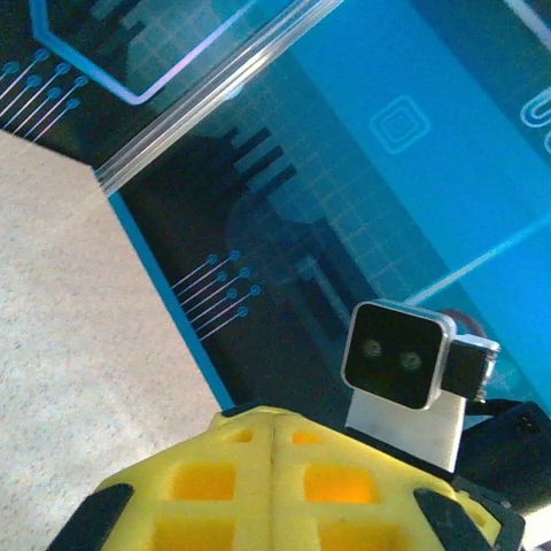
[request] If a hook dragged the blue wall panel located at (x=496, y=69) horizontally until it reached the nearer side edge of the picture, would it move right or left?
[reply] right
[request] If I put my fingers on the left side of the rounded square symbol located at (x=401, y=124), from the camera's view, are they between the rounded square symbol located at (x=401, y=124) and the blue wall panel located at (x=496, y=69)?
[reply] no
